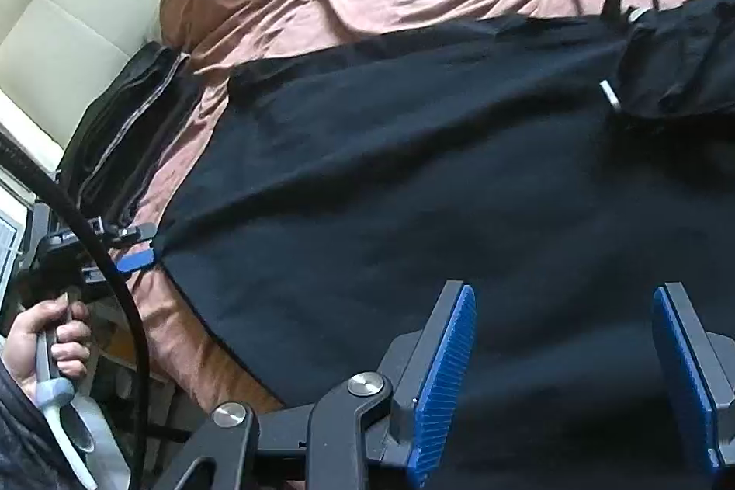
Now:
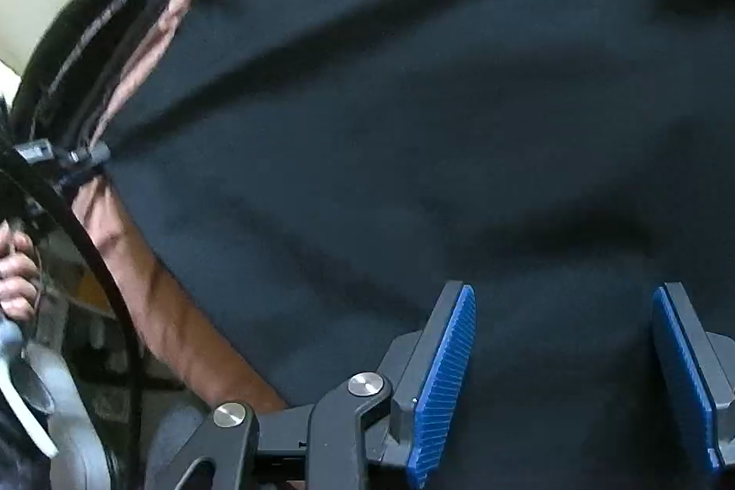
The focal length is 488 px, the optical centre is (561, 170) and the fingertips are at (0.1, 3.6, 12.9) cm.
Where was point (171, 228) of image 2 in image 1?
[226, 312]
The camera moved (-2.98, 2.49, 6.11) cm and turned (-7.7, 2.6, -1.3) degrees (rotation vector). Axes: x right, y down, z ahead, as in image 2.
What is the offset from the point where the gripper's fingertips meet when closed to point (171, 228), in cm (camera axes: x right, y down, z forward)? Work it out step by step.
In image 1: (226, 312)
Lens distortion: too large to triangulate
Depth: about 19.7 cm
Right of the camera: about -20.9 cm
Down from the camera: about 3.1 cm
Offset = (right, down, depth) - fingertips = (-20.9, 3.1, 19.7) - (0.1, 3.6, 12.9) = (-21.0, -0.5, 6.8) cm
Between the fingers? no
